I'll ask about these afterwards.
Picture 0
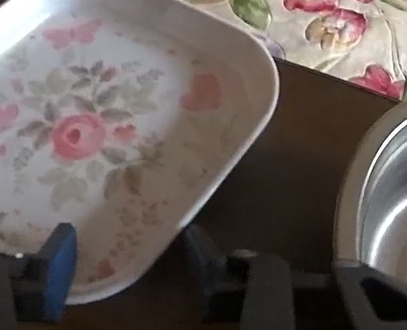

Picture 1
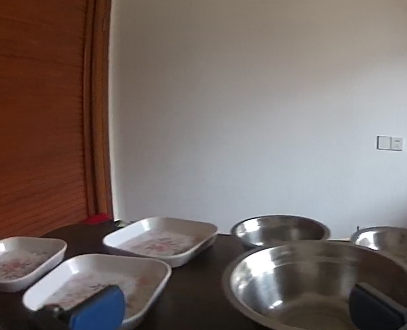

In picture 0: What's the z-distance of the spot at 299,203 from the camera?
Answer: 17.7 cm.
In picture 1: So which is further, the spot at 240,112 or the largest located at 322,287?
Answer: The spot at 240,112 is the more distant one.
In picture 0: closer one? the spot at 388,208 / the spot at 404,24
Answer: The spot at 388,208, it seems.
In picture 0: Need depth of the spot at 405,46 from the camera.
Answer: 75.3 cm, roughly.
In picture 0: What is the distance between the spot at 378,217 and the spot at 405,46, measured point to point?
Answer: 68.6 cm or so.
